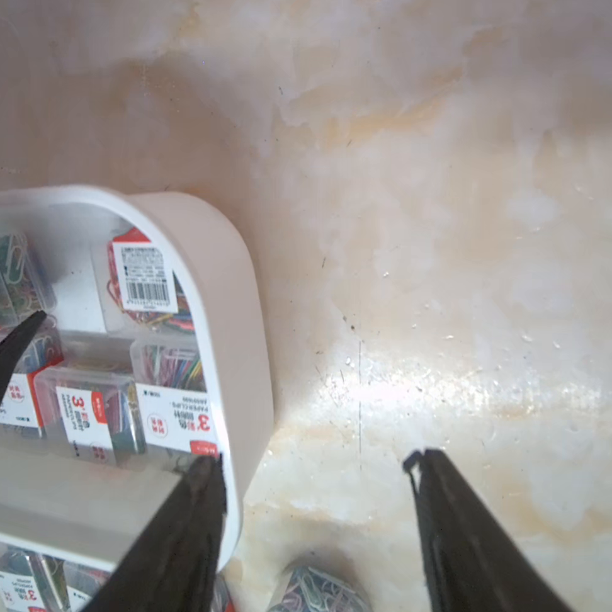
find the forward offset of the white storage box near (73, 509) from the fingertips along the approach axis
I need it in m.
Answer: 0.09 metres
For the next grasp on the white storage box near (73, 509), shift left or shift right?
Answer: left
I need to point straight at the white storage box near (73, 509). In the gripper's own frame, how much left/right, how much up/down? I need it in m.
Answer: 0.14 metres to the left, then 0.15 metres down
